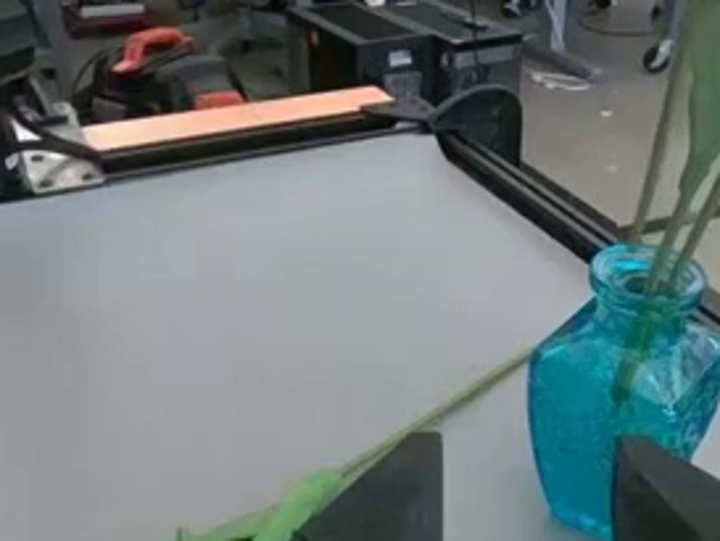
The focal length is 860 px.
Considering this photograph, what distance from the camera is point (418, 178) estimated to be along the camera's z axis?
70.1cm

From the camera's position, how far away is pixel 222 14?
3744 mm

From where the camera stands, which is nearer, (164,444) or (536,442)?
(536,442)

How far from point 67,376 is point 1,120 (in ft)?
0.810

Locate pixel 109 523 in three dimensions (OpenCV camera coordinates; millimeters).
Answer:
(-110, 113, 386)

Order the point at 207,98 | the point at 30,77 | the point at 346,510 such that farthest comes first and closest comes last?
1. the point at 207,98
2. the point at 30,77
3. the point at 346,510

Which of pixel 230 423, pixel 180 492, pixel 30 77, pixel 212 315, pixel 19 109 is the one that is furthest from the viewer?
pixel 19 109

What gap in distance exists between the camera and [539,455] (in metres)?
0.359

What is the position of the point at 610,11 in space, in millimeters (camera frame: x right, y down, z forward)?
(1320, -1353, 4417)

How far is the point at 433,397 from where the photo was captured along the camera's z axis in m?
0.457

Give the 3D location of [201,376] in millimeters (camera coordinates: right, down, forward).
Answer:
(-85, 59, 479)

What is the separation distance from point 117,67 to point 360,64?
62.7 centimetres

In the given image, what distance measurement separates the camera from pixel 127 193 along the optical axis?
682 millimetres

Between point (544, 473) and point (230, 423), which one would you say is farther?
point (230, 423)

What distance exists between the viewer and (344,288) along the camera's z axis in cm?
55.3

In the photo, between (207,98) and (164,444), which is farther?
(207,98)

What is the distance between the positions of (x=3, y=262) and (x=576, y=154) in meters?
2.508

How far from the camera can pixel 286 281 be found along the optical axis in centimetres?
56.4

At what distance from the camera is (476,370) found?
1.558ft

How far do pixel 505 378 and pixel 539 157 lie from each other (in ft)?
8.159

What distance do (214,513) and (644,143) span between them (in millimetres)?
2805

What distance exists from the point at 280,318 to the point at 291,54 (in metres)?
2.196

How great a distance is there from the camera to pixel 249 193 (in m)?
0.679
